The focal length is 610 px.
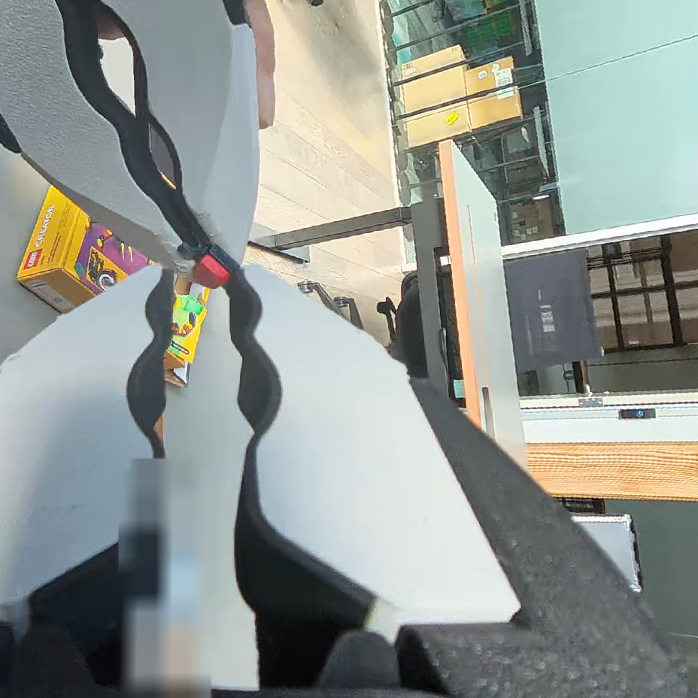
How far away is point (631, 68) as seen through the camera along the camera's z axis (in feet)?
12.302

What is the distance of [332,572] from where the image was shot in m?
0.069

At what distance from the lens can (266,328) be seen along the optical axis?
4.15 inches

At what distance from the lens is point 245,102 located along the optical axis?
0.130 meters

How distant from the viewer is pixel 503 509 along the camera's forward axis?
0.082 m

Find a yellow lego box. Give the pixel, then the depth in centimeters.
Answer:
(69, 247), 37.0 centimeters

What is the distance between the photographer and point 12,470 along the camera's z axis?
0.231 feet

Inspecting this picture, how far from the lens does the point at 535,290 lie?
8.527 ft
